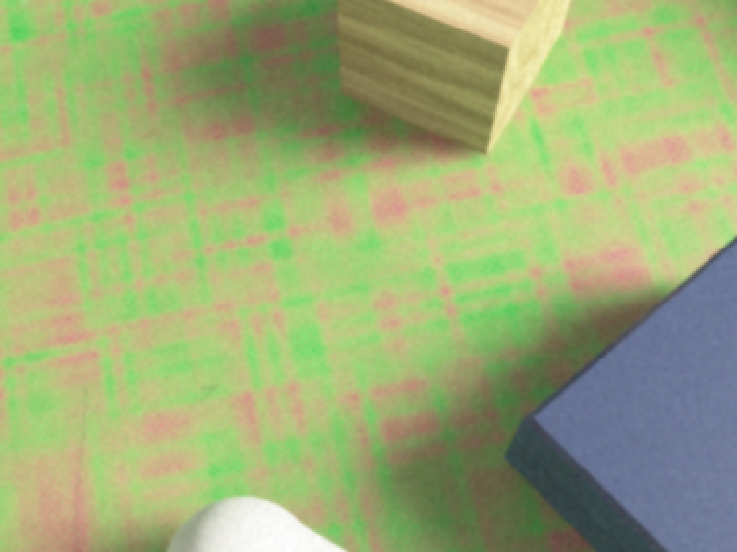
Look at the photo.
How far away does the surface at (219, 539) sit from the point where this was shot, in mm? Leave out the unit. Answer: 168
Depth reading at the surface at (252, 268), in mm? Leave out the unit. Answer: 223
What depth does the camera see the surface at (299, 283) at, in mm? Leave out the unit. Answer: 221
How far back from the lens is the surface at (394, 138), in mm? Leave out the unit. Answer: 237
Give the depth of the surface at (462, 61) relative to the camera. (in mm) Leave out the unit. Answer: 211
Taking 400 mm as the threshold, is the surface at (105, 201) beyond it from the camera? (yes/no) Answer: no
